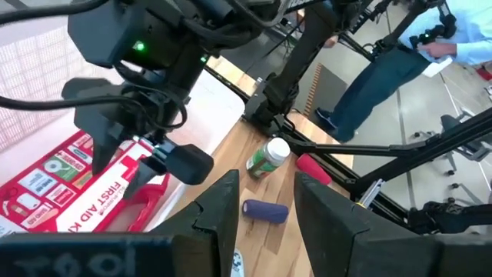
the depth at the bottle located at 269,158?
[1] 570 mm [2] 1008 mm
1
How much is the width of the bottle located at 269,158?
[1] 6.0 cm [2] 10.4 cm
1
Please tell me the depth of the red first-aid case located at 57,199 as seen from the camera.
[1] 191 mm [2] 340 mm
2
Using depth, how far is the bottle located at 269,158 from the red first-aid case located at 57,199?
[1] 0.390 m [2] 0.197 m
1
